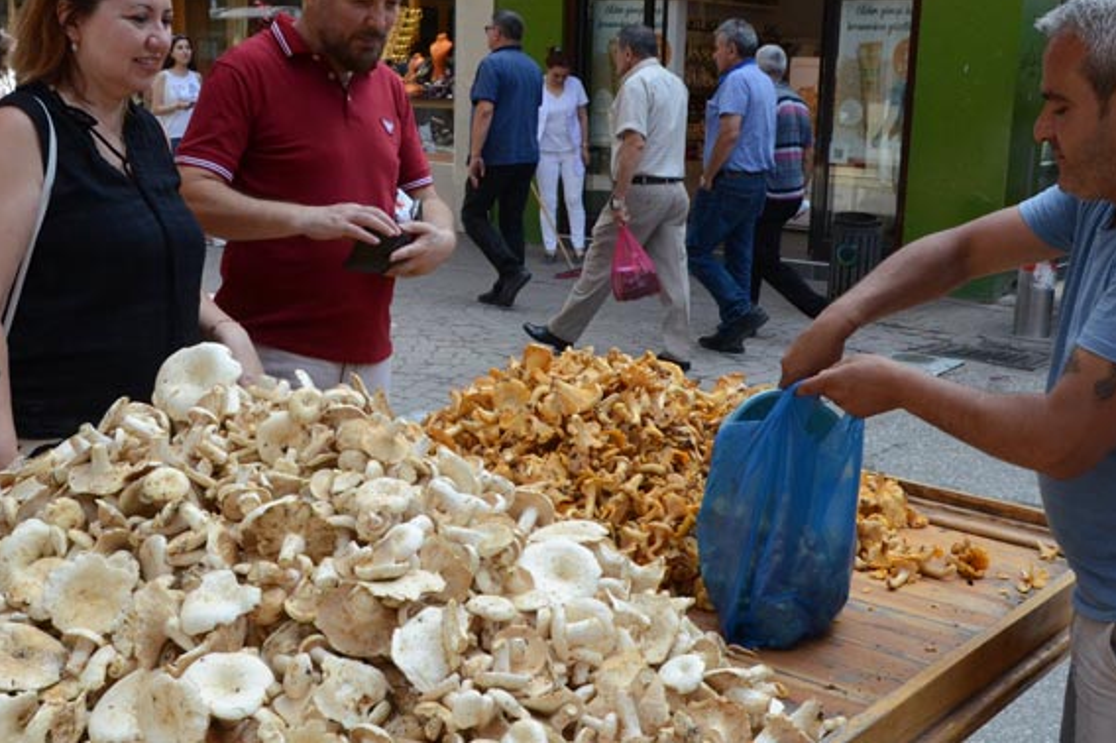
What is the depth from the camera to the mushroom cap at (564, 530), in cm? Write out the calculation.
Edge pixels: (534, 530), (608, 535)
Actual size across the line of sight ≈ 11.2 cm
Size in the image = √((608 - 534)² + (535 - 530)²) = 74 px
Focal length ≈ 1240 px
Depth = focal length × actual size / size in the image = 1240 × 11.2 / 74 = 187.7 cm
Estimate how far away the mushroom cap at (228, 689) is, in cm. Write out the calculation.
Edge pixels: (205, 654), (254, 713)
Actual size across the line of sight ≈ 9.0 cm
Size in the image = √((254 - 205)² + (713 - 654)²) = 77 px
Depth = focal length × actual size / size in the image = 1240 × 9.0 / 77 = 144.9 cm
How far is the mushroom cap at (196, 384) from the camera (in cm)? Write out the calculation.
Edge pixels: (153, 403), (231, 353)
Actual size across the line of sight ≈ 14.7 cm
Size in the image = √((231 - 153)² + (403 - 353)²) = 93 px
Depth = focal length × actual size / size in the image = 1240 × 14.7 / 93 = 196.0 cm
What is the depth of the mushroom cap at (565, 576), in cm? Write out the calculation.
Edge pixels: (520, 566), (601, 566)
Actual size across the line of sight ≈ 11.4 cm
Size in the image = 601 - 520 = 81 px
Depth = focal length × actual size / size in the image = 1240 × 11.4 / 81 = 174.5 cm
